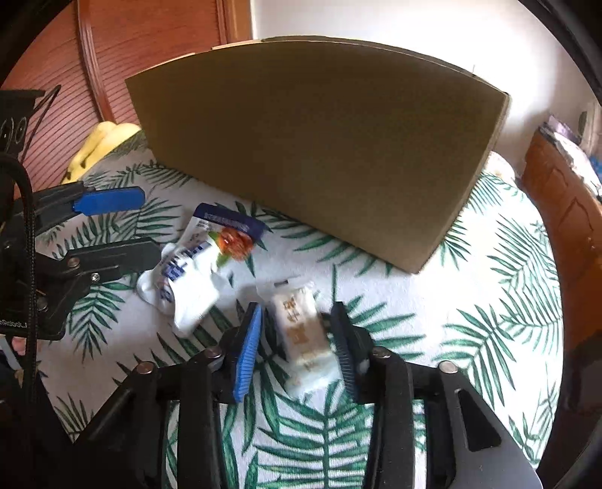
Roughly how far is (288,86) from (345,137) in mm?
36

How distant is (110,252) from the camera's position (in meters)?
0.083

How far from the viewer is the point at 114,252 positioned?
85 mm

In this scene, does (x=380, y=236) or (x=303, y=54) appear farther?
(x=380, y=236)

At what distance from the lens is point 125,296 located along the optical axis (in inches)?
5.18

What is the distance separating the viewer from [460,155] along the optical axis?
0.223 feet

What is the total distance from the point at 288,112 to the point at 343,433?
0.159 metres

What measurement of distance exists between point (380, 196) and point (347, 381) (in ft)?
0.283

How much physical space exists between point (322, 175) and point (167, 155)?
18.0 centimetres

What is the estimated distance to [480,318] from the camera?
11.3 cm

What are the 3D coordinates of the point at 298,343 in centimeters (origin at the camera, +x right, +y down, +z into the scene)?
(0.2, 4.5, 10.3)

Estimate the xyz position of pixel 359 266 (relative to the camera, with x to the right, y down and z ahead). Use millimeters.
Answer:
(41, 11, 143)

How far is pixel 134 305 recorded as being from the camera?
128mm

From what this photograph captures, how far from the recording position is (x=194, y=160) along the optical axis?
0.594ft

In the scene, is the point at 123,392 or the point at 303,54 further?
the point at 303,54

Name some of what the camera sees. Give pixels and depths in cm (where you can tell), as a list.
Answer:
- wooden panel wall (75, 75)
- leaf-print cloth (470, 320): 11.4 cm

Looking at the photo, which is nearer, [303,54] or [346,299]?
[303,54]

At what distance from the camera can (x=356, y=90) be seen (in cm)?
7.3
